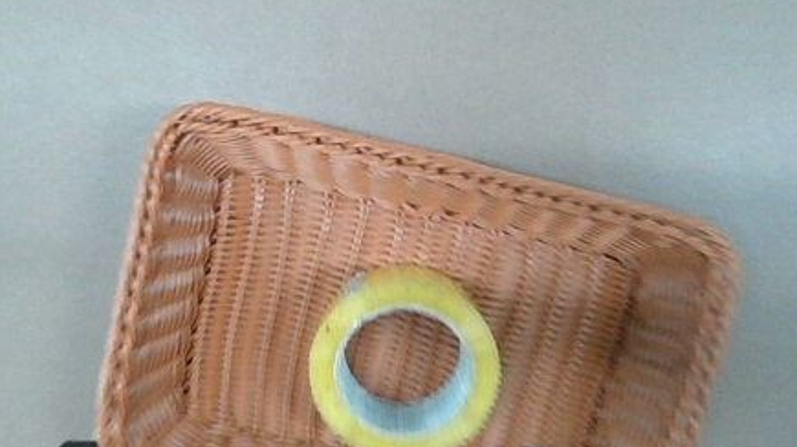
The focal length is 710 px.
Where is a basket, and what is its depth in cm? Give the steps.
Position in the image: (424, 160)
Endpoints: (121, 284), (698, 430)
Span in pixels = sqrt((698 - 121)^2 + (430 - 284)^2) = 595 px
True span ≈ 34.4 cm
Depth = focal length * true span / span in pixels = 710 * 34.4 / 595 = 41.0 cm
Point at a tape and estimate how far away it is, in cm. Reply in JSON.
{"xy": [405, 359], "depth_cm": 47.1}
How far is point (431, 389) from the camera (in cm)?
47.2
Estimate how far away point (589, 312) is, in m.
0.46
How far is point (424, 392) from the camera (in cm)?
47.3
